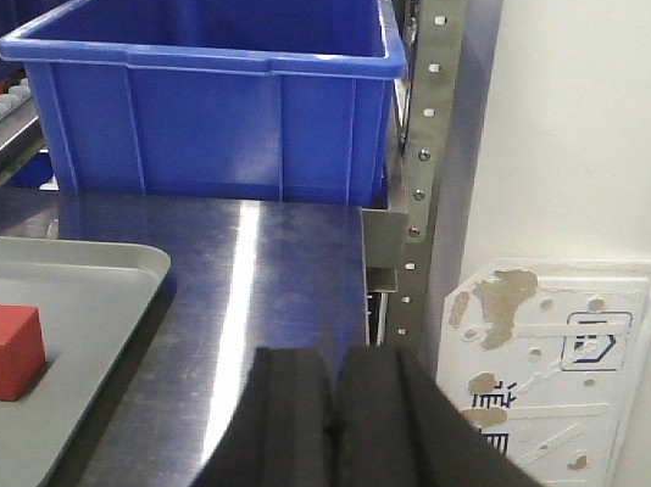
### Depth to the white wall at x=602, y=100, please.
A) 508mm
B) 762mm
B)

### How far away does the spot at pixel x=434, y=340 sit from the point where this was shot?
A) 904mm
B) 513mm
A)

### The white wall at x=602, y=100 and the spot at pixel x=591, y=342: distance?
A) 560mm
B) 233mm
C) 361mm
C)

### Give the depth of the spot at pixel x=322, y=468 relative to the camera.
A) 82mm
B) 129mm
A)

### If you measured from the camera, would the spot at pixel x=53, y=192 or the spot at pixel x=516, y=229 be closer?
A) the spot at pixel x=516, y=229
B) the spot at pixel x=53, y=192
B)

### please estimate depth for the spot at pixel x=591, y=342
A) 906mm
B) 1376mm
A)

